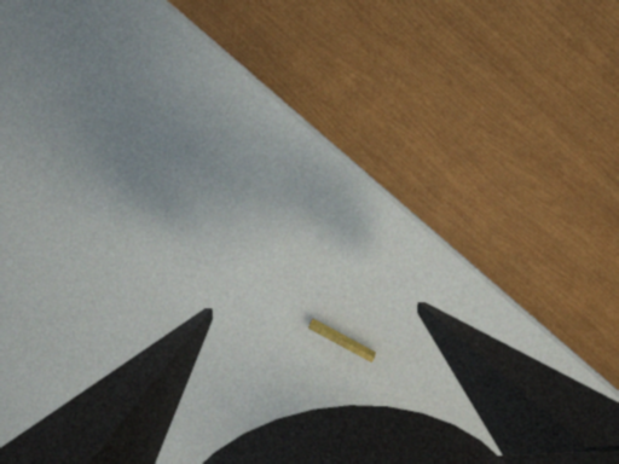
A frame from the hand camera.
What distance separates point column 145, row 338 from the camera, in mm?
195 millimeters or so.
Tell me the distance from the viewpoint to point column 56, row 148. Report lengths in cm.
I'd say 17.8 centimeters.
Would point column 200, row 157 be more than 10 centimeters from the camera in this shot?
Yes
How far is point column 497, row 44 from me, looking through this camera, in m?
Roughly 0.657 meters from the viewpoint.
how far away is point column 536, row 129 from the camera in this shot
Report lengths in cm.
Depth: 67.8 centimeters.
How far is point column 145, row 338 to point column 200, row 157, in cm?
11.7 centimeters or so.
